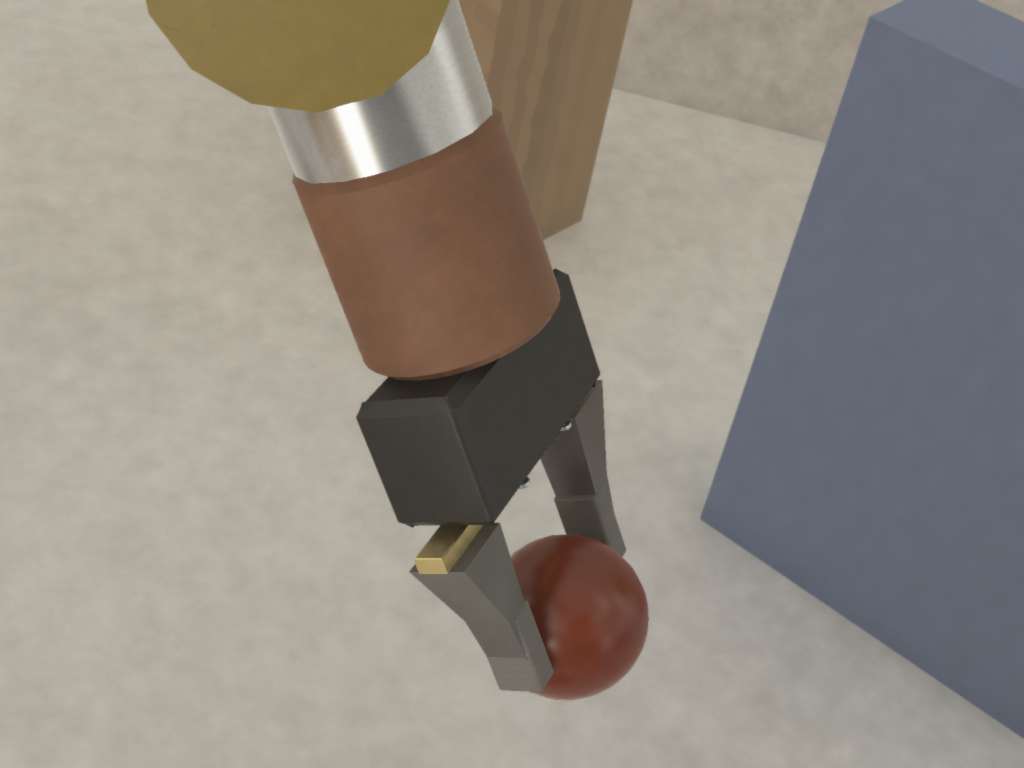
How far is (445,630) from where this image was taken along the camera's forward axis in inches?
89.14

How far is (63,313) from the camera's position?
2689 mm

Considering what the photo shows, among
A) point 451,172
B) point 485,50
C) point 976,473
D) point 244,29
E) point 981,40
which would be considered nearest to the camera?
point 244,29

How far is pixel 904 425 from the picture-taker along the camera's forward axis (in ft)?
7.231

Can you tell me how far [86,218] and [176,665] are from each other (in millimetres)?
1117

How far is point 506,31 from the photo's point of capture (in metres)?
2.635

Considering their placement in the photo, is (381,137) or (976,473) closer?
(381,137)

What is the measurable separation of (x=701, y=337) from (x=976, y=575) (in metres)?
0.878

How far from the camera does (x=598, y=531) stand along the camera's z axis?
1.778 feet

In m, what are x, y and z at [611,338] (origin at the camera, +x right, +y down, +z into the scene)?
(0.189, -0.086, 2.908)

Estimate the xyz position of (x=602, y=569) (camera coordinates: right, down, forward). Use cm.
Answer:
(3.0, 6.2, 51.2)

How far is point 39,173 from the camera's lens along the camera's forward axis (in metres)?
3.015

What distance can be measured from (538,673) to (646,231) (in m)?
2.779

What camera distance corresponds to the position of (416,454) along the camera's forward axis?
457mm

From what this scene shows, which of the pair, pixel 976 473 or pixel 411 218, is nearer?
pixel 411 218

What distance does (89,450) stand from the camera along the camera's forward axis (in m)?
2.433

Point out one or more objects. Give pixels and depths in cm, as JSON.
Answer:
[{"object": "ball", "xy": [583, 612], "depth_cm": 50.3}]

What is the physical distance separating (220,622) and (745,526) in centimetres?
85.2
